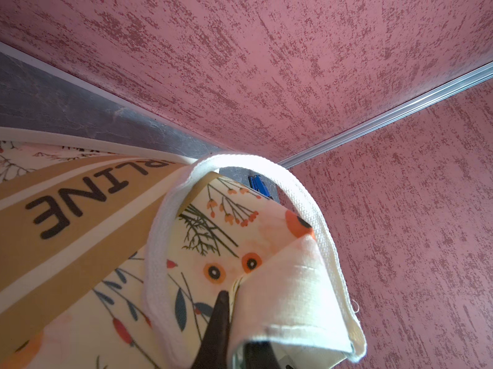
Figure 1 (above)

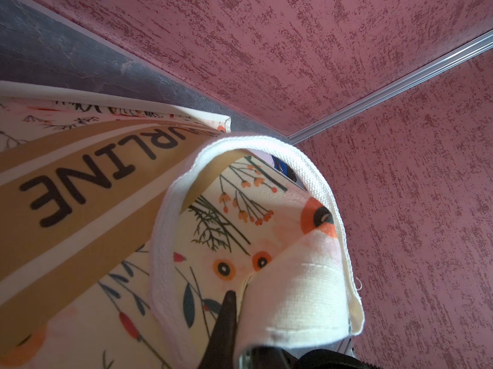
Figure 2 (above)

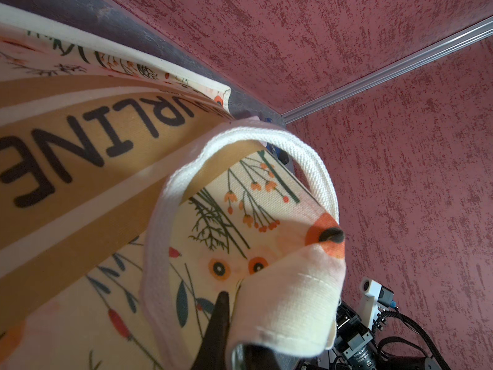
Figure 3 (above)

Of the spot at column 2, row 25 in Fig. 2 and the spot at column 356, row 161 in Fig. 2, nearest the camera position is the spot at column 2, row 25 in Fig. 2.
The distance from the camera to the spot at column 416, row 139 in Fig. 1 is 29.8 inches.
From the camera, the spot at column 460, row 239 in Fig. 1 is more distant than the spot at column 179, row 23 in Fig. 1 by 14.4 inches.
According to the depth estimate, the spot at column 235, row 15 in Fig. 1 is 12.6 inches from the camera.
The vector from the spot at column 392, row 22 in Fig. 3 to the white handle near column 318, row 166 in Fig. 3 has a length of 23.0 inches.
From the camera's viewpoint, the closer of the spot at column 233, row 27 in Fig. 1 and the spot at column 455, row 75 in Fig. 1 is the spot at column 233, row 27 in Fig. 1.
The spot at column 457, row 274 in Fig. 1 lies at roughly 26.4 inches from the camera.
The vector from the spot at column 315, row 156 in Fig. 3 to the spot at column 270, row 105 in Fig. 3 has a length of 27.5 inches.
